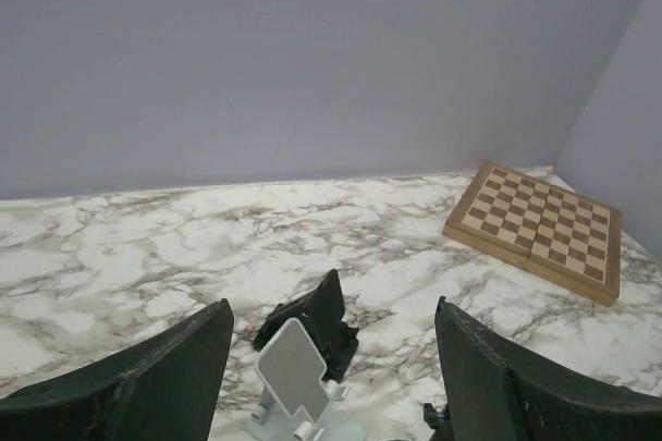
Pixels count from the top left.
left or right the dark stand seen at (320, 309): Left.
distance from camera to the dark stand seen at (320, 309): 44.1 cm.
